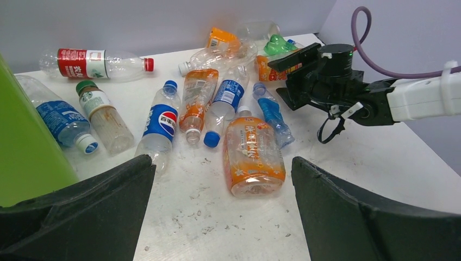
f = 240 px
Determine how far the end effector tips are from the cap @ (87, 143). (Unit: metres)
0.356 m

Lateral offset direction of the Pepsi bottle @ (154, 146) relative to the TCP: left or right?
left

In which direction and by how much should the end effector translate sideways to align with the orange juice bottle @ (253, 160)? (Unit: metres)
right: 0.047 m

Along the approach axis only, how far from the fingertips to the Pepsi bottle @ (154, 146)? (Unit: metres)
0.166 m

